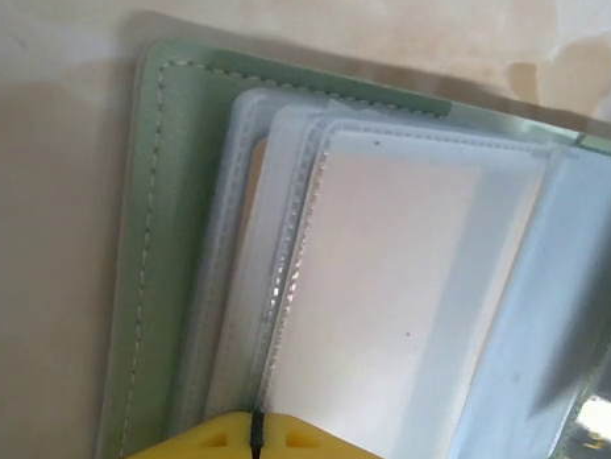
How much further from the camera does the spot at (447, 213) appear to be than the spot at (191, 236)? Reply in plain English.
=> The spot at (447, 213) sits deeper in the scene than the spot at (191, 236), by 0.02 m.
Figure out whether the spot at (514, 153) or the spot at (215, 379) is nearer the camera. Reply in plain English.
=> Between the spot at (215, 379) and the spot at (514, 153), the one closer to the camera is the spot at (215, 379).
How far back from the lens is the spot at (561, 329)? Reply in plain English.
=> Along the camera's viewing axis, the spot at (561, 329) is 0.15 m out.
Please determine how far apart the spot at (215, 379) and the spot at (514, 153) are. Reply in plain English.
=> The distance separating the spot at (215, 379) and the spot at (514, 153) is roughly 0.07 m.
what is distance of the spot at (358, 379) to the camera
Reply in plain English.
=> The depth of the spot at (358, 379) is 0.11 m.
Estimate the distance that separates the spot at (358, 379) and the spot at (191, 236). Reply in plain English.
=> The distance of the spot at (358, 379) from the spot at (191, 236) is about 0.05 m.
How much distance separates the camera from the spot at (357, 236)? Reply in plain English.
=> The distance from the camera to the spot at (357, 236) is 0.09 m.
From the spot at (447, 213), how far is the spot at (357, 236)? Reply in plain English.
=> The straight-line distance between the spot at (447, 213) and the spot at (357, 236) is 0.02 m.
